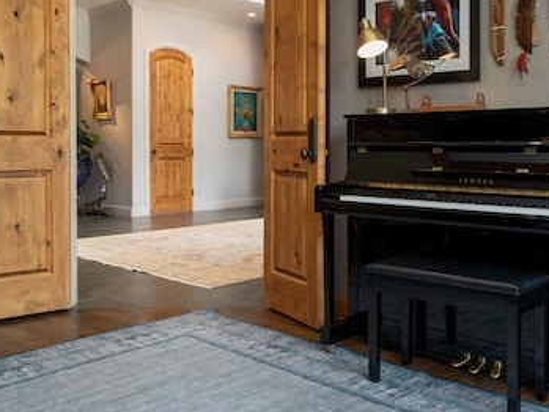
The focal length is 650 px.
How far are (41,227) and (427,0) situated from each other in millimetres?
2443

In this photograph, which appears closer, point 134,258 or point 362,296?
point 362,296

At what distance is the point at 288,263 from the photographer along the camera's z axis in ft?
11.7

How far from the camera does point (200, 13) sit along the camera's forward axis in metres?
9.47

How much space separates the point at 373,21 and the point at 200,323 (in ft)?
6.08

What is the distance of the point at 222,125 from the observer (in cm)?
998

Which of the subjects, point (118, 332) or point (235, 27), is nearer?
point (118, 332)

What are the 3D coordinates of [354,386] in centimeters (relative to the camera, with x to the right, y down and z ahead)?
(32, 71, 257)

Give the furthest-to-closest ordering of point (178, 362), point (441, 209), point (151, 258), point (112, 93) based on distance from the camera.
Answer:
point (112, 93), point (151, 258), point (178, 362), point (441, 209)

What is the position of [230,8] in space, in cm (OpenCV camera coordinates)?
(-62, -282, 925)

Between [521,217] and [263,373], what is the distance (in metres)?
1.22

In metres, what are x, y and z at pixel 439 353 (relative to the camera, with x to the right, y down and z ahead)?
(0.72, 0.64, 2.84)

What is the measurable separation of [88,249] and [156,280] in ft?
5.54

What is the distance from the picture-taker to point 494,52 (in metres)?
2.90

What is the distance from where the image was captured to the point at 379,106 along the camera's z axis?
3393 millimetres

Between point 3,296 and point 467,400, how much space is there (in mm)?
2517

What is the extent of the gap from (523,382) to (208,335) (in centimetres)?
150

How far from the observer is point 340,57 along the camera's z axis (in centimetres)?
362

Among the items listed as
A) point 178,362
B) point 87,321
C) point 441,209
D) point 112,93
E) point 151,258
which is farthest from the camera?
point 112,93

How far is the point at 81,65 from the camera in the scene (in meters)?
9.59

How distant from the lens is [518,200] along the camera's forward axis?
2277 mm

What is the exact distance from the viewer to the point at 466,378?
2659 millimetres

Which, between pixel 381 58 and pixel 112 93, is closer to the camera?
pixel 381 58
